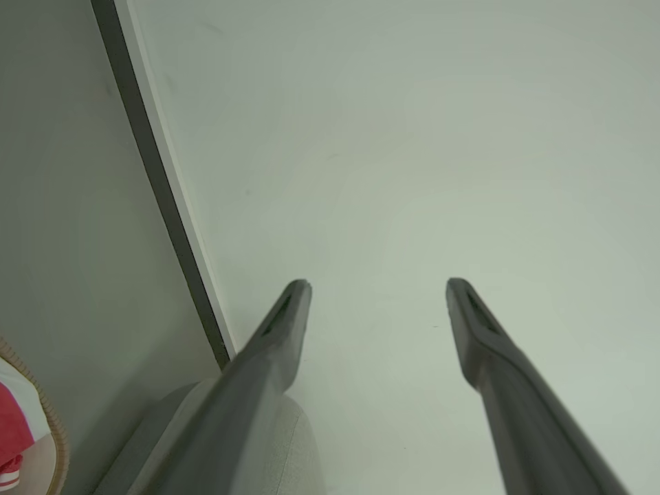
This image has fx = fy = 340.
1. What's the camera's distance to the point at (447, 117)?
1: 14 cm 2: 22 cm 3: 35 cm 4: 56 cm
4
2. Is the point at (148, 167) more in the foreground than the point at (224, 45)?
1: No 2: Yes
1
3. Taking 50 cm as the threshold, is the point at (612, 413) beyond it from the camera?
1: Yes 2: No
1
